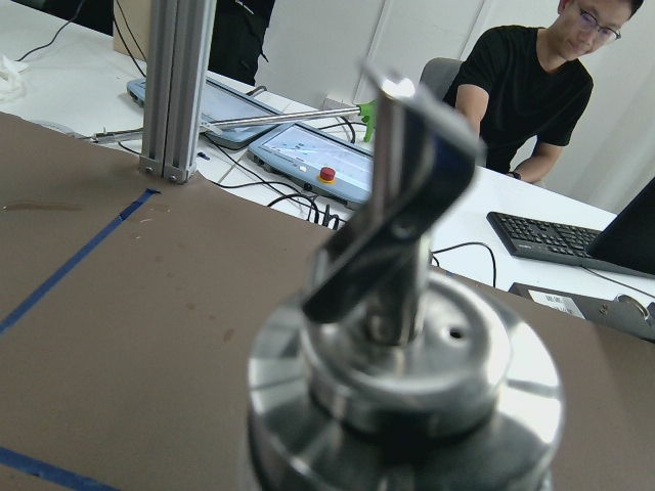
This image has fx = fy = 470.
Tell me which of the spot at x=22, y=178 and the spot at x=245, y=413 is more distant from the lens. spot at x=22, y=178
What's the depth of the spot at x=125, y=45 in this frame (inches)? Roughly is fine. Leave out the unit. 47
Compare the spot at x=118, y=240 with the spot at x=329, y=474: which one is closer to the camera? spot at x=329, y=474
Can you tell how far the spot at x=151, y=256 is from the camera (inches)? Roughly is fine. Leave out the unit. 20
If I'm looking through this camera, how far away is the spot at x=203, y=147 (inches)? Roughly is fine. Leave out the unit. 37
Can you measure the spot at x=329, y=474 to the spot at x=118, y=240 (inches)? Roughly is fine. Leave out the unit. 18
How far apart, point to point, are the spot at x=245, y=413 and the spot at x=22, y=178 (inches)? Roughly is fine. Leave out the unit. 16
